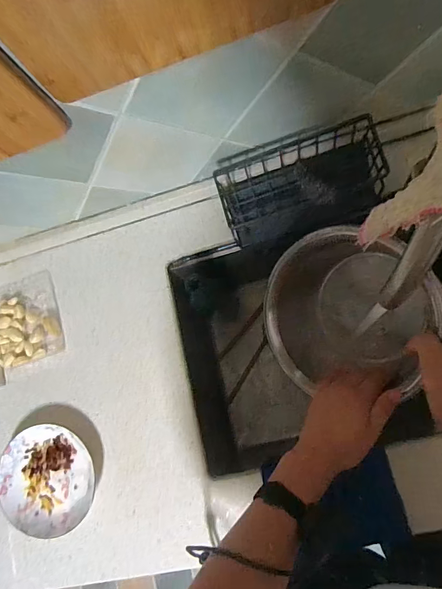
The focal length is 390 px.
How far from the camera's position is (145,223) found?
0.70m

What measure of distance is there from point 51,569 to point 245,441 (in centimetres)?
40.0

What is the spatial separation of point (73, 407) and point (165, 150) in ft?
1.46

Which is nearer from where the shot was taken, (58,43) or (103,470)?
(58,43)

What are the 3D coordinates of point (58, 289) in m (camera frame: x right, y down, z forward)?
(-0.292, -0.005, 0.712)

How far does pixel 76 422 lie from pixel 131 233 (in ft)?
1.10

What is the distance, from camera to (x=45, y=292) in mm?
712

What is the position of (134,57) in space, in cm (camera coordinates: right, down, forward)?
(-8.1, -22.2, 39.3)

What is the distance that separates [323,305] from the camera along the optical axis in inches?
24.17

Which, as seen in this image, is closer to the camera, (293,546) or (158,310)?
(293,546)

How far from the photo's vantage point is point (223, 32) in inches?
15.35

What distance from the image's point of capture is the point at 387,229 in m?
0.33

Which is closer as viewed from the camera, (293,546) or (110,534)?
(293,546)

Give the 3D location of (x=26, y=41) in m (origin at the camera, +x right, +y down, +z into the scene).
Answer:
(-0.166, -0.214, 0.359)

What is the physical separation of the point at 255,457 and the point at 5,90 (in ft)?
2.29

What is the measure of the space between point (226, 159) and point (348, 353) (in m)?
0.35

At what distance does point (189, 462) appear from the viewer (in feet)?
1.98

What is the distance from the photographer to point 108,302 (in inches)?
26.87

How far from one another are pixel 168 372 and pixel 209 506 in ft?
0.73

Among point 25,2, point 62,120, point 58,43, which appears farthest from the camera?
point 62,120

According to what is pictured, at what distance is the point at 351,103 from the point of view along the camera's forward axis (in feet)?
1.80

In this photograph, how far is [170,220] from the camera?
2.247ft

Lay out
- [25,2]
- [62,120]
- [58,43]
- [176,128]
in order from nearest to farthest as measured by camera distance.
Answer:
[25,2] < [58,43] < [62,120] < [176,128]
